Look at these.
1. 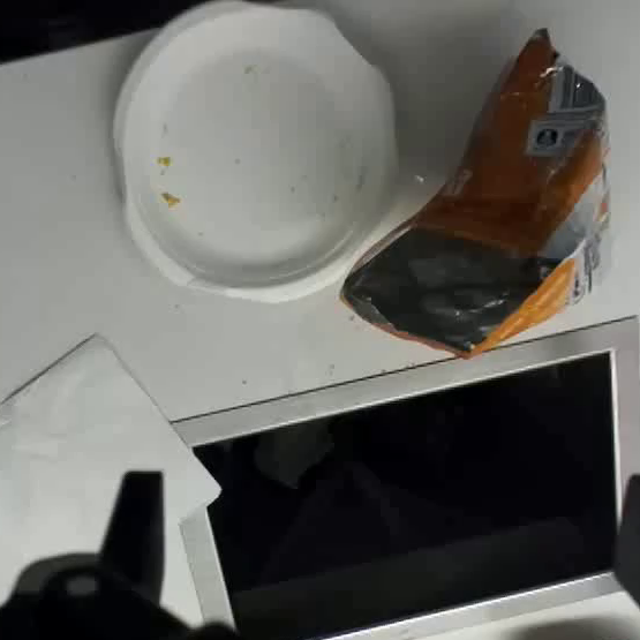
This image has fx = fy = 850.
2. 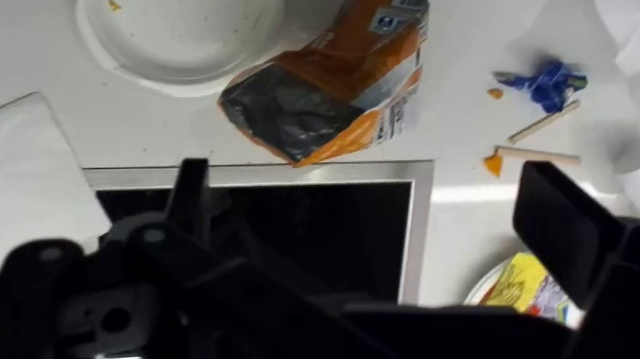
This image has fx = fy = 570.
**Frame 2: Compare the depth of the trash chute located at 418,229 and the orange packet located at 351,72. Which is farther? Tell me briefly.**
The trash chute.

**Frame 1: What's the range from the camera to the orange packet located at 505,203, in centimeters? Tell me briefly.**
Close to 35.3 centimetres.

